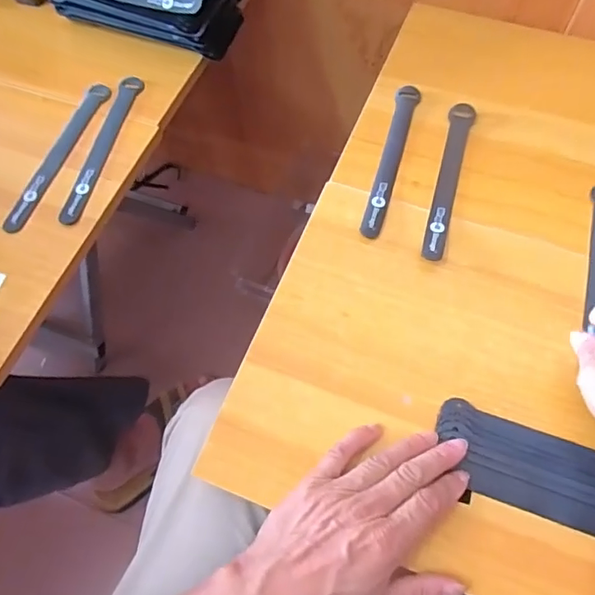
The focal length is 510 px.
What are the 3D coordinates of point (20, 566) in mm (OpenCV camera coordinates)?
(-623, 607, 1154)

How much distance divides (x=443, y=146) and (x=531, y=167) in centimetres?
8.8

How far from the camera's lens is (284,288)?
1.478 feet

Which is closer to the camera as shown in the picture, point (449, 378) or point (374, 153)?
point (449, 378)

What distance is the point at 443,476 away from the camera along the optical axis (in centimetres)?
36.1

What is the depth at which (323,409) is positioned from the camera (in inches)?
16.01

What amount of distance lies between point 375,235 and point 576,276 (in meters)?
0.179

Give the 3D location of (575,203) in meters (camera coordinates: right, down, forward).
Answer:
(0.264, -0.089, 0.484)

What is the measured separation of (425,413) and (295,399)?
102mm

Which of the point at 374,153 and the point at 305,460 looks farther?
the point at 374,153

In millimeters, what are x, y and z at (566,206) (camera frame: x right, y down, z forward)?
(256, -86, 484)

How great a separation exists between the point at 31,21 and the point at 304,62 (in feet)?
1.218

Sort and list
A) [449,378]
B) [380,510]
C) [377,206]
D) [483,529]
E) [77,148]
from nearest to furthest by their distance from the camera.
[380,510], [483,529], [449,378], [377,206], [77,148]

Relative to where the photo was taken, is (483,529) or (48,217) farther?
(48,217)

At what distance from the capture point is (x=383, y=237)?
474 mm

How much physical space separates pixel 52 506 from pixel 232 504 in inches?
40.00

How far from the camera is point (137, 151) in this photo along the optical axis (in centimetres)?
53.7

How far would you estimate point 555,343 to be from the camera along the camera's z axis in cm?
41.4

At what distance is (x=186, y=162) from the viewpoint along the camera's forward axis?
115.5 centimetres

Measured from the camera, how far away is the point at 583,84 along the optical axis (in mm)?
560

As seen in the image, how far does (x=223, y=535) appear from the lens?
1.309 feet

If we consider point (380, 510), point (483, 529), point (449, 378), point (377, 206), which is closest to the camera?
point (380, 510)

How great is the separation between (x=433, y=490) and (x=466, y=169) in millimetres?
313
